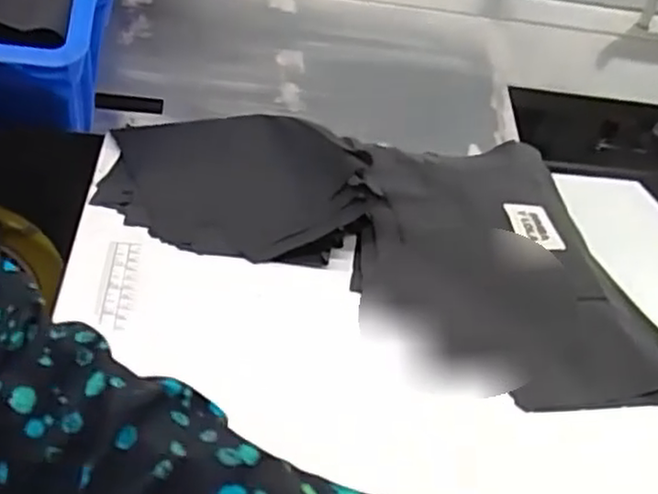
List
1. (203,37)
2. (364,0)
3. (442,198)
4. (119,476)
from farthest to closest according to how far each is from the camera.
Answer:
1. (364,0)
2. (203,37)
3. (442,198)
4. (119,476)

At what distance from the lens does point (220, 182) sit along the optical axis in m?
0.577

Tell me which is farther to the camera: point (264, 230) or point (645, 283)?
point (645, 283)

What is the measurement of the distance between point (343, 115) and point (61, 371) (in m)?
0.663

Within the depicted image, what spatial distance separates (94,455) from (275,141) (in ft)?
1.336

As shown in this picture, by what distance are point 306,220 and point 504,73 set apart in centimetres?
50.6

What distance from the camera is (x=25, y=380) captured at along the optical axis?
26.0 centimetres

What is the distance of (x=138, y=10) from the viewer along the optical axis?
85.3cm

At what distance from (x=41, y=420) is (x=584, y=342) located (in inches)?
14.08

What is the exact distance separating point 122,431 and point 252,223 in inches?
11.32

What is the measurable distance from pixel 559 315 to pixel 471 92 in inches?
19.34

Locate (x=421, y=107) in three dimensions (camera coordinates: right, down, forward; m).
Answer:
(0.117, -0.177, 0.895)

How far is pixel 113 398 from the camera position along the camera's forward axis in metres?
0.266

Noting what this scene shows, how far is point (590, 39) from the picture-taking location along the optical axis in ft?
3.380

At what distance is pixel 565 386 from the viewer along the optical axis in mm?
459

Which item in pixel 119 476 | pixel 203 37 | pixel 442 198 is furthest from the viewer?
pixel 203 37

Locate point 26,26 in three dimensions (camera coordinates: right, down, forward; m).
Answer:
(-0.271, -0.197, 0.610)

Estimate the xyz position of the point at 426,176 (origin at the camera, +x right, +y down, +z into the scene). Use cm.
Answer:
(8.5, -6.2, 62.4)

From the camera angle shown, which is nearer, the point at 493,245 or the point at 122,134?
the point at 493,245

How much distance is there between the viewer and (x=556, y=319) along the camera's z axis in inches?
19.47

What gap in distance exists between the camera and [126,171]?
0.573 m

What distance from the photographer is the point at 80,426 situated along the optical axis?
259mm

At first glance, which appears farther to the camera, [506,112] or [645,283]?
[506,112]
